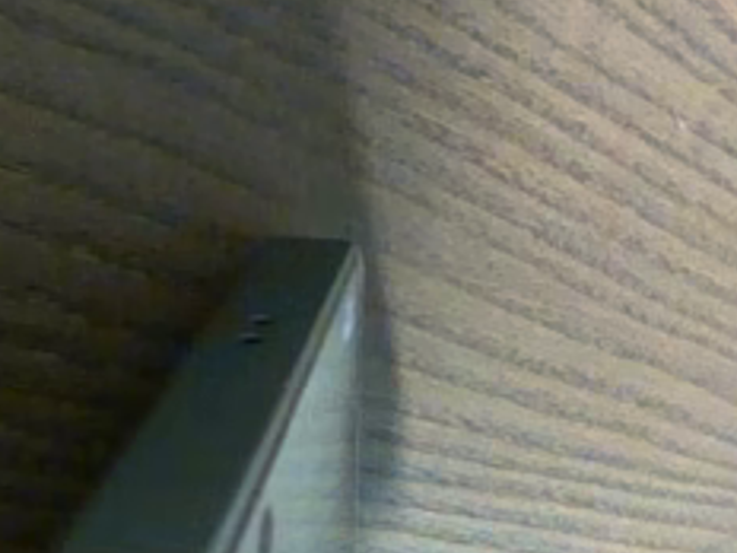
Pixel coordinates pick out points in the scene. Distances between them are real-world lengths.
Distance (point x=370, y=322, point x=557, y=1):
4 cm.
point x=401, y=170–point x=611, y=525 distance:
7 cm.
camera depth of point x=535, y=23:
10 cm.
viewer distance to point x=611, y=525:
14 cm.
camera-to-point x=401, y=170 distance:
10 cm.
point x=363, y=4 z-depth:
9 cm.
